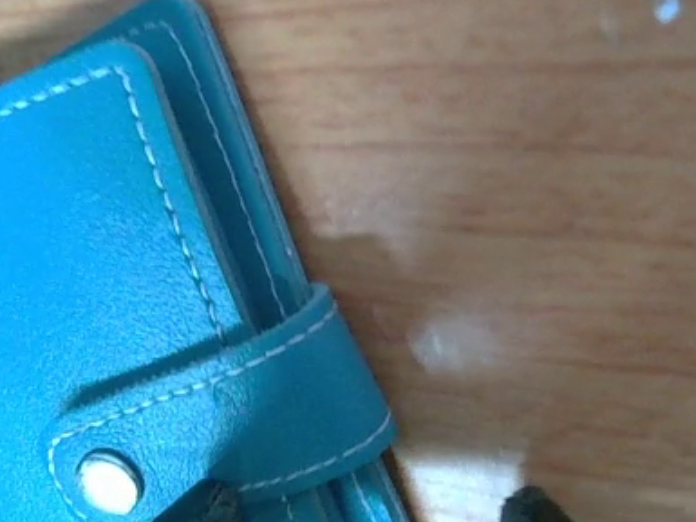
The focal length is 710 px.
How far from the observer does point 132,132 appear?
0.277 ft

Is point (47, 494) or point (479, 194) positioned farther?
point (47, 494)

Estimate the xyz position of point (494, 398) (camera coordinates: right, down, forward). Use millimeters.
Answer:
(19, 18, 90)

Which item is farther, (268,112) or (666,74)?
(268,112)

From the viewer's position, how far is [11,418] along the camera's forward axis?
0.104m

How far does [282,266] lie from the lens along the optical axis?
9.1 cm

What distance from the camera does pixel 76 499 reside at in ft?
0.329

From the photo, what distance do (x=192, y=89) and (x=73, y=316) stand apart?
3.4 cm

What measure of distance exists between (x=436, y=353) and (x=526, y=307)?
0.045 feet

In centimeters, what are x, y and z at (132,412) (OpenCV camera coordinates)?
(-2.8, 2.0, 9.3)

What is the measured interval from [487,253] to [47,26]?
0.229 ft

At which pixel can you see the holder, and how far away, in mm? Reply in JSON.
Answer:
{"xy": [60, 331], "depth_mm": 96}

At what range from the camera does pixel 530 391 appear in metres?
0.087

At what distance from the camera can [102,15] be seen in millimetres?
97

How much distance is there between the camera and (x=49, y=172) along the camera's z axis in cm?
8.9

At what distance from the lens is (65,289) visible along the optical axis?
0.307 feet
